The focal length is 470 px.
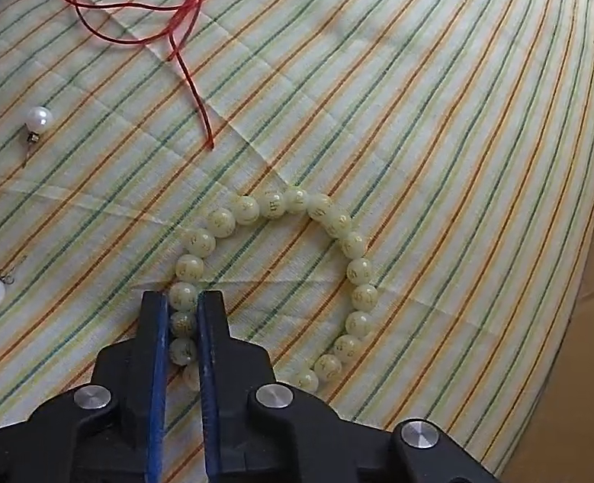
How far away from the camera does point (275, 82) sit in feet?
0.469

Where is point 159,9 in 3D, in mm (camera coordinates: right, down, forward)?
(-44, -79, 140)

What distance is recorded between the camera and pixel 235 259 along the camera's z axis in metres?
0.127

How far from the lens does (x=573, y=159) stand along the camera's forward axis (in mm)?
170

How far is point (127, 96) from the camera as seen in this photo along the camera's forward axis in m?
0.130

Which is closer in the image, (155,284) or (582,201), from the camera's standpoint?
(155,284)

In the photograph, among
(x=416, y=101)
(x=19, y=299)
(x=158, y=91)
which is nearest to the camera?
(x=19, y=299)

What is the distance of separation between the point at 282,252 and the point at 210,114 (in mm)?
47

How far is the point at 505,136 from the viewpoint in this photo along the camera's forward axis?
0.531 ft

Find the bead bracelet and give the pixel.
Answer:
(271,281)

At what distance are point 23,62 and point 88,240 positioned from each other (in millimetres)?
66

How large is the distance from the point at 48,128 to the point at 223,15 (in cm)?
7.1

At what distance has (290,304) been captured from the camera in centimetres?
12.8

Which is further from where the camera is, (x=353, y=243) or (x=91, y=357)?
(x=353, y=243)

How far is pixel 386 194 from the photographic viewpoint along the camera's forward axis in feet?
0.467

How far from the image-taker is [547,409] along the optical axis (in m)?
0.131

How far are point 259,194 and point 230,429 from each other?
0.073 m

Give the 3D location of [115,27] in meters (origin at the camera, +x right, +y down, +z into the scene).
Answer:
(-0.058, -0.071, 0.135)
